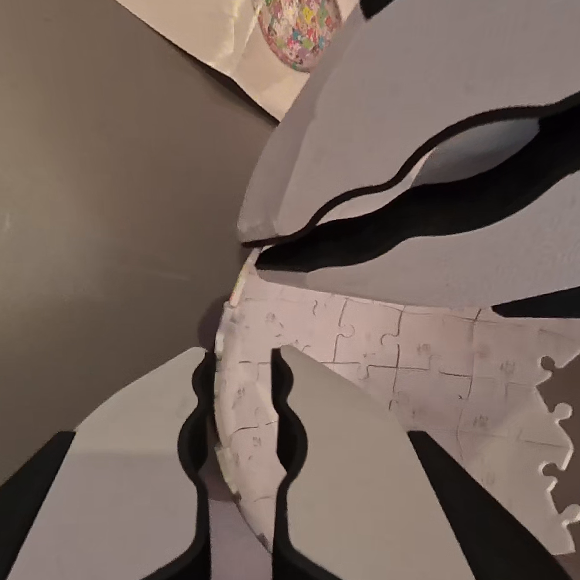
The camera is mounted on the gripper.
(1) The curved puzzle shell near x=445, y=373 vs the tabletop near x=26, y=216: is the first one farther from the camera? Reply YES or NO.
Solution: YES.
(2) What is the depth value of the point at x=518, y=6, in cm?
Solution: 7.8 cm.
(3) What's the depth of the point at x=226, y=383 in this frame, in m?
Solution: 0.139 m.
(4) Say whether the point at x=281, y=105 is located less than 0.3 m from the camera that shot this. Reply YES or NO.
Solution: YES.
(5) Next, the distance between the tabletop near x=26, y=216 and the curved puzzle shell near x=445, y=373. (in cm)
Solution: 16.8 cm.
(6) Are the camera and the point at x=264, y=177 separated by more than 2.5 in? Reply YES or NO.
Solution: YES.
